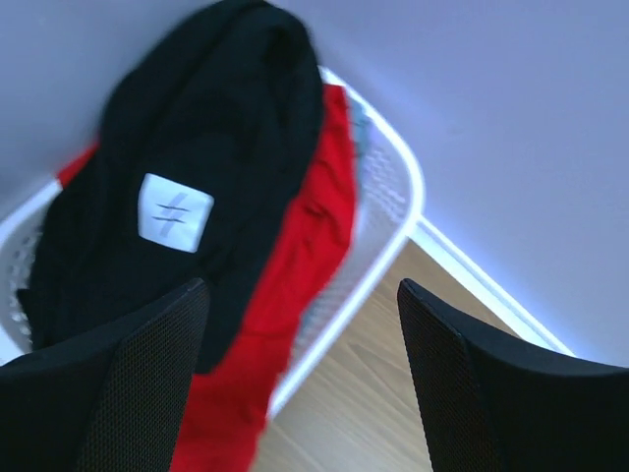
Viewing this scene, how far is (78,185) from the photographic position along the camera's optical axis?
0.944ft

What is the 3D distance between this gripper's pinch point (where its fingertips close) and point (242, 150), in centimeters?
16.5

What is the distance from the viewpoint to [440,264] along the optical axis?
463mm

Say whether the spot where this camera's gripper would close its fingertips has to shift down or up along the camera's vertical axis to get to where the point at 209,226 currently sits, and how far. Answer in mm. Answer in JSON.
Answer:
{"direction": "up", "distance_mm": 29}

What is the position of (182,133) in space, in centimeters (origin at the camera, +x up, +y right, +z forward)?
(7.7, -9.6, 27.4)

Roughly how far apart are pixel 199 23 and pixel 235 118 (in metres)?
0.07

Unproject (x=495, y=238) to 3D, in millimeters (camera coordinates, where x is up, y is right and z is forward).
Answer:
(2, 193, 413)

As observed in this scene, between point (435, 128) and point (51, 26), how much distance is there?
0.30m

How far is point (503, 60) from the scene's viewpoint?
0.27m

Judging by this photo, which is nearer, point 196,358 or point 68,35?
point 196,358

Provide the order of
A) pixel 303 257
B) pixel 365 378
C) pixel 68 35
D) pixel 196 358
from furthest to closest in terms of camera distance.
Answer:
1. pixel 365 378
2. pixel 303 257
3. pixel 68 35
4. pixel 196 358

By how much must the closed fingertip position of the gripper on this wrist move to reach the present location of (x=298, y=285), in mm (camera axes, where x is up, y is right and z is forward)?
(-21, -10, 190)

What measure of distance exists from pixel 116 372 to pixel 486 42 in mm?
302

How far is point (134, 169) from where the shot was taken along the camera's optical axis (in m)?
0.28

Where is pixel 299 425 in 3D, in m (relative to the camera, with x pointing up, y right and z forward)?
(-0.180, -0.017, 0.373)

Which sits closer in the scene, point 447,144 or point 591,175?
point 591,175

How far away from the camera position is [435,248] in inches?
18.33

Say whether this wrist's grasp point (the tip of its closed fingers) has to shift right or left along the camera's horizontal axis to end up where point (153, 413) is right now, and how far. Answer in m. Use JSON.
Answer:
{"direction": "left", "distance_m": 0.037}

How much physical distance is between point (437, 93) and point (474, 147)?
0.06 m

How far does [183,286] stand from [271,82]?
0.18 metres

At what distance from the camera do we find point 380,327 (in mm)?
422

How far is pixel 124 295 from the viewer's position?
27.9cm

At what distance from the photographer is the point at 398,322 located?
1.409 ft

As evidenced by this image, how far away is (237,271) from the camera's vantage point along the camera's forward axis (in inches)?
11.52

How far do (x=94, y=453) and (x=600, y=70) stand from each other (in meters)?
0.32

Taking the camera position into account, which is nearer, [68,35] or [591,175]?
[68,35]

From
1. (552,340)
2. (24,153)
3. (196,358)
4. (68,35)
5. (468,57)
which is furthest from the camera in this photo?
(552,340)
